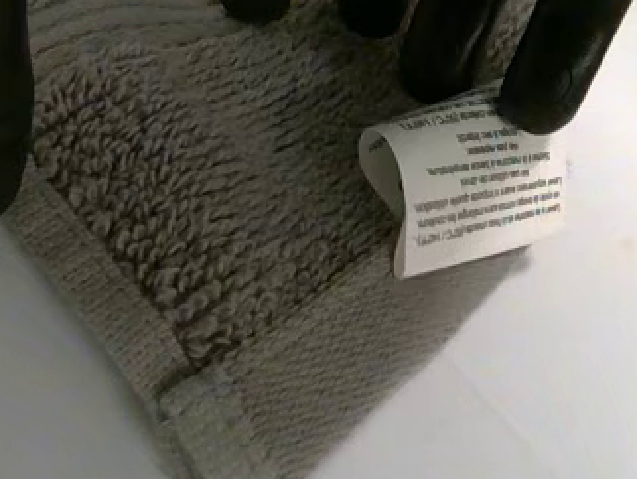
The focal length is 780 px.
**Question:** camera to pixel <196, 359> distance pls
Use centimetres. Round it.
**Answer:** 11 centimetres

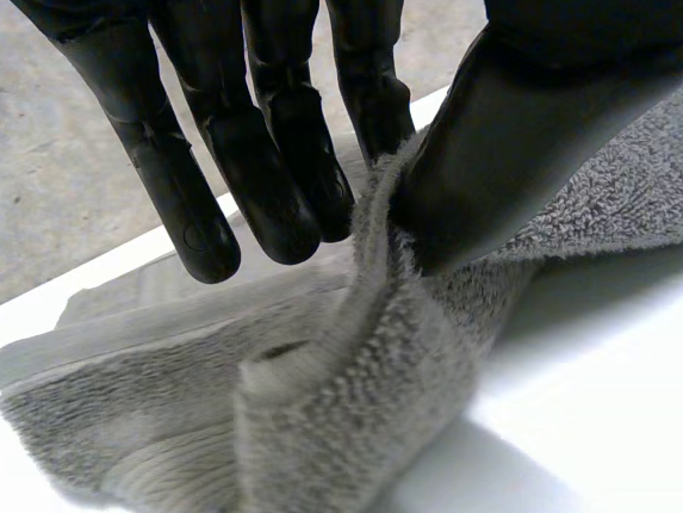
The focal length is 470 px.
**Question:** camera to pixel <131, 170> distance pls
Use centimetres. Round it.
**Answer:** 61 centimetres

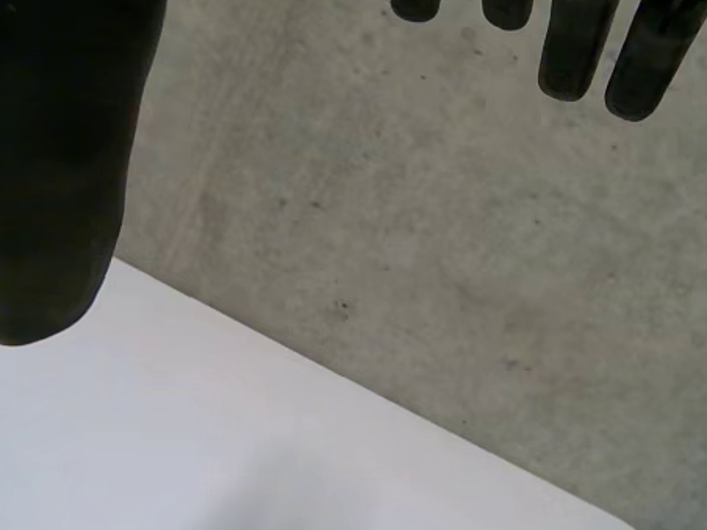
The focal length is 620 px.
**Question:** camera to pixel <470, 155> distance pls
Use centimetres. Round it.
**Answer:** 65 centimetres

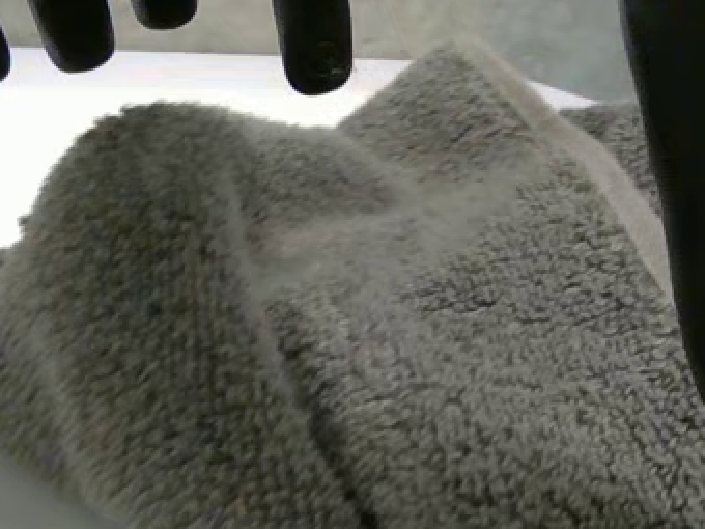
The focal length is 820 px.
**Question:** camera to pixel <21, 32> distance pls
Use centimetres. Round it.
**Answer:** 66 centimetres

